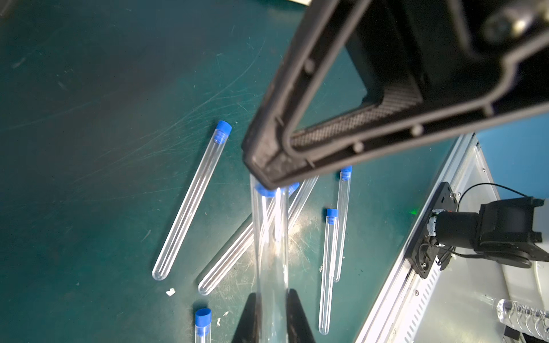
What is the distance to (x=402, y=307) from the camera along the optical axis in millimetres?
340

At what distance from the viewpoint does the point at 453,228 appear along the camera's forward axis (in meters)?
0.343

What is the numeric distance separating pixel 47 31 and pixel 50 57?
19 mm

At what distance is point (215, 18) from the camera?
0.213 meters

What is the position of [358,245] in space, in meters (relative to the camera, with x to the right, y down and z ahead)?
(0.135, 0.098, 0.300)

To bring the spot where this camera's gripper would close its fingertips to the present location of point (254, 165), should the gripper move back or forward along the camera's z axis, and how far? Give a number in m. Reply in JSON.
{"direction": "back", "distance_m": 0.023}

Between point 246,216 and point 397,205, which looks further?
point 397,205

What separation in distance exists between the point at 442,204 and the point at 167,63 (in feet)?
1.744

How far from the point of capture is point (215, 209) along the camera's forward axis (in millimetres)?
207

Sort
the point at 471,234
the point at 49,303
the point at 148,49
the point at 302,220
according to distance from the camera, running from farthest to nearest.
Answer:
the point at 471,234, the point at 302,220, the point at 148,49, the point at 49,303

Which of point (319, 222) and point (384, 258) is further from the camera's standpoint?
point (384, 258)

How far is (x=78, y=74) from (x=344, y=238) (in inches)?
13.52

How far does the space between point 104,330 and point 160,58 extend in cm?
23.6

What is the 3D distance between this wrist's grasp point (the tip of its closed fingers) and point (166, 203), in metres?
0.140

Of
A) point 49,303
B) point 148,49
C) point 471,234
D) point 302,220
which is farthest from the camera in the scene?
point 471,234

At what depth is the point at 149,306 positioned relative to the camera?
7.00 inches

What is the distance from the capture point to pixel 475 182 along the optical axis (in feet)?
1.613

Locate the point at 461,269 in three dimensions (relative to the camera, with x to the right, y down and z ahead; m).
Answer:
(0.439, 0.197, 0.443)

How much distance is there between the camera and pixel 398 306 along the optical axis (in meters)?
0.337

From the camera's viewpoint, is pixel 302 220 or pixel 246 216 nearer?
pixel 246 216

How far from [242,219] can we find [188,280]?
7.7cm

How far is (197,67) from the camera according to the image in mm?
203

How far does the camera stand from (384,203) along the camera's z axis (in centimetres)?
33.2

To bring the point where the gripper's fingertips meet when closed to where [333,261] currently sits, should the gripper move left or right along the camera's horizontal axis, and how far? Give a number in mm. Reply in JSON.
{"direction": "right", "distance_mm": 88}

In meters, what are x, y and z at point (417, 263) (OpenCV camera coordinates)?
(0.258, 0.142, 0.341)

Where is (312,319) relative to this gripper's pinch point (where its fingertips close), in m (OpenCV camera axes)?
(0.055, 0.127, 0.164)

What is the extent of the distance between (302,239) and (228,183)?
0.121 m
